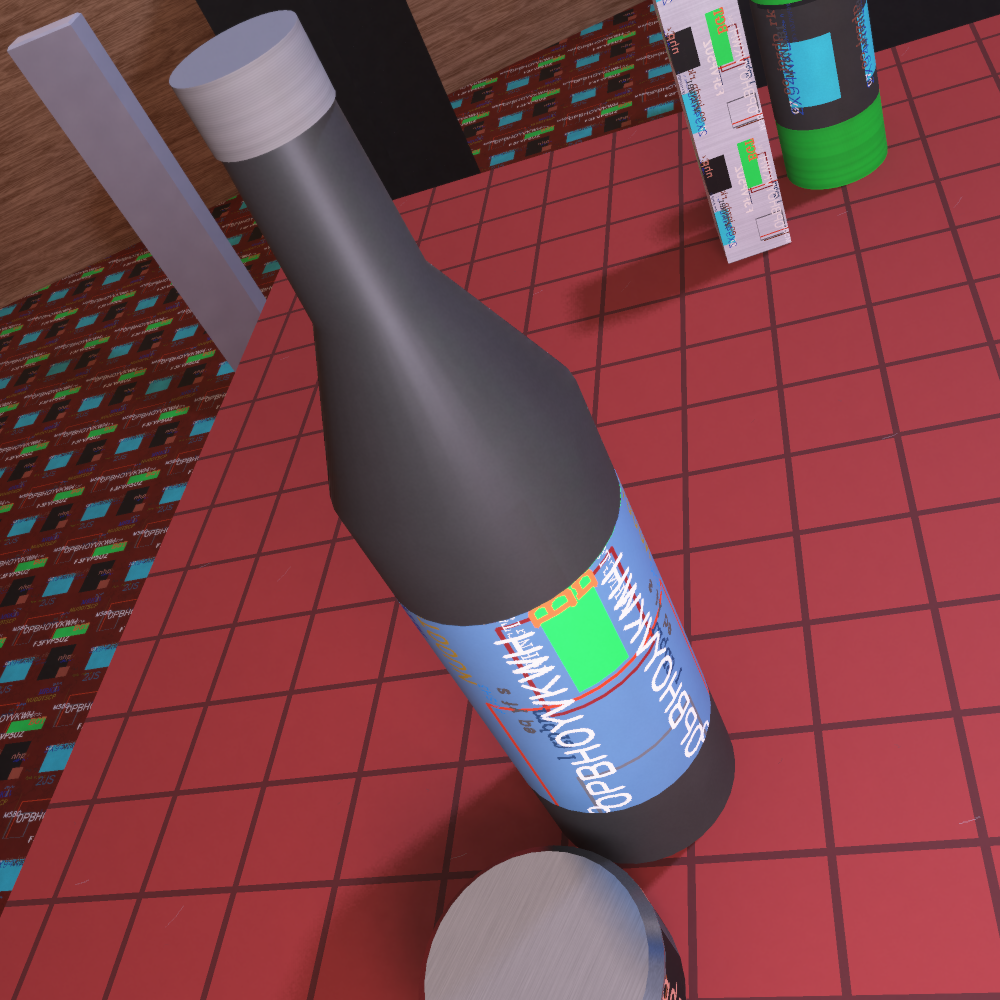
Input: What's the 3D distance the point at (620,907) to the bottle located at (470,472)? No need to be exact. Answer in a sentence.
Output: They're about 17cm apart.
Input: how far is it the point at (581,354) to the point at (86,763)
No need to be exact. Tell me briefly.
Output: Estimated: 35cm.
Input: Tell me the distance from the camera to the point at (464,18). No need to be exact. Tell me briefly.
Output: Depth: 307cm.
Input: Can you see whether the point at (620,907) or the bottle located at (470,472) is farther from the camera? Answer in a sentence.
Output: The point at (620,907) is farther.
Input: Let me know the depth of the point at (895,62). No need to be exact. Tell me briefly.
Output: Around 70cm.
Input: Next, the distance between the point at (464,18) and the point at (895,62). No need to be exact. Tell me briefly.
Output: Approximately 264cm.
Input: how much further back is the point at (86,763) compared to the point at (504,897)
No need to be exact. Tell me briefly.
Output: Something like 17cm.
Input: how far away is the point at (615,879) from the point at (504,897)
No need to be exact. Tell me briefly.
Output: About 4cm, straight-line.
